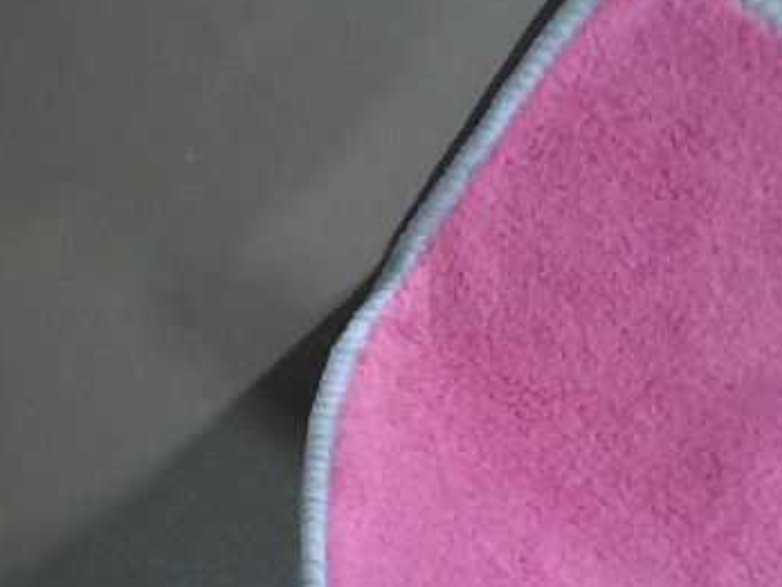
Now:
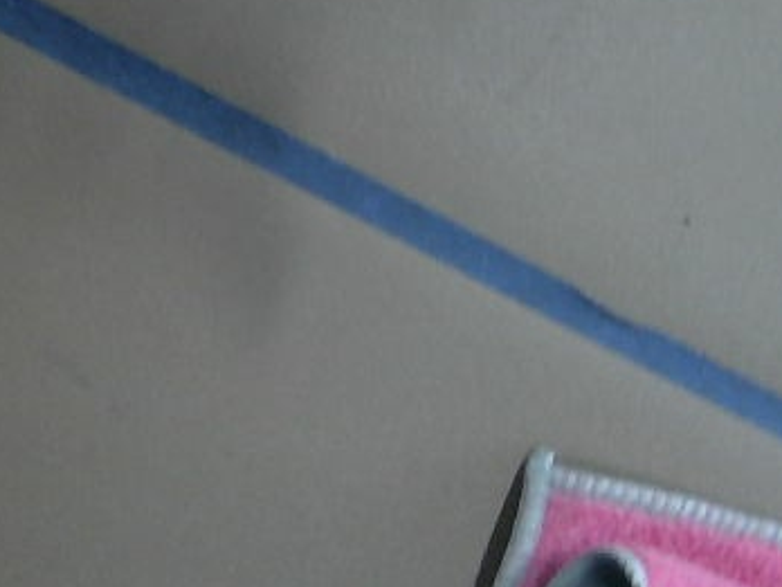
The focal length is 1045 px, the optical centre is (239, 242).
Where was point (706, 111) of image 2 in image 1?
out of view
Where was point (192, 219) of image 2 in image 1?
out of view
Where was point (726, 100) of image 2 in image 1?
out of view
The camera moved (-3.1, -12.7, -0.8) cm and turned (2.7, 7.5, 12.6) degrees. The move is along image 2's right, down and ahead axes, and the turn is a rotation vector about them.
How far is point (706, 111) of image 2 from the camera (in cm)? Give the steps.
In image 1: out of view, so can't triangulate
Depth by eye ~ 26.0 cm
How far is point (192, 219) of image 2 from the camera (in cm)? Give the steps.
In image 1: out of view, so can't triangulate
Depth by eye ~ 23.2 cm
